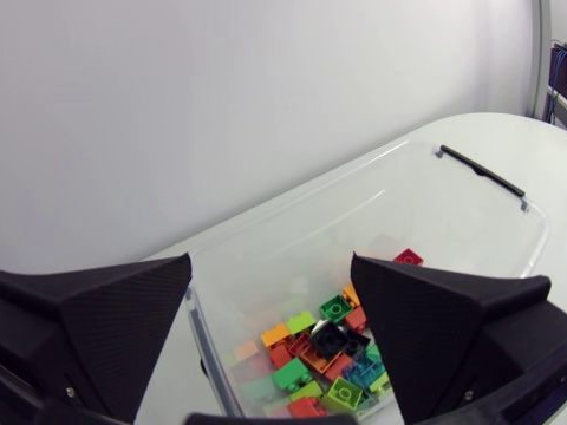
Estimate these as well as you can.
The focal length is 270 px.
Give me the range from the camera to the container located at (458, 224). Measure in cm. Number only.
26.5

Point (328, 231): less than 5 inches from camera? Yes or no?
no

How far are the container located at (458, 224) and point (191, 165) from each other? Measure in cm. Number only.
41.0

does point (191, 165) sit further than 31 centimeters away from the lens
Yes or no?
yes

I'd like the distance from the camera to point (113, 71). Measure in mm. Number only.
289

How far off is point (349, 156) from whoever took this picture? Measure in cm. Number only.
58.2

